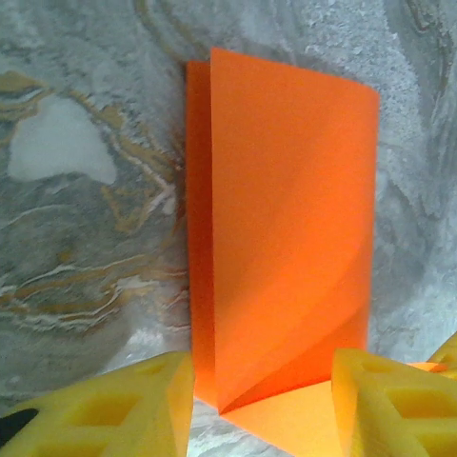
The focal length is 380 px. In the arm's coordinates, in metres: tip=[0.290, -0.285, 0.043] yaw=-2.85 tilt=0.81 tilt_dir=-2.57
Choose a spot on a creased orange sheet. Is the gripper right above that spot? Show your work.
Creased orange sheet: pixel (283, 135)
Where the gripper would land: (197, 332)
Gap right in the image ≈ 0.033 m
Gap up in the image ≈ 0.056 m
Image right, in the arm's axes = (cos(yaw), sin(yaw)) = (cos(-2.85), sin(-2.85)) = (-0.958, -0.287)
Image up, in the arm's axes = (-sin(yaw), cos(yaw)) = (0.287, -0.958)
Move = gap right × image right + gap up × image up = 0.033 × (-0.958, -0.287) + 0.056 × (0.287, -0.958) = (-0.016, -0.063) m
New position = tip + move = (0.290, -0.285) + (-0.016, -0.063) = (0.274, -0.348) m
Length of the move = √((-0.016)² + (-0.063)²) = 0.065 m
Lined up (within 0.02 m)? 0.065 ≥ 0.02, so no
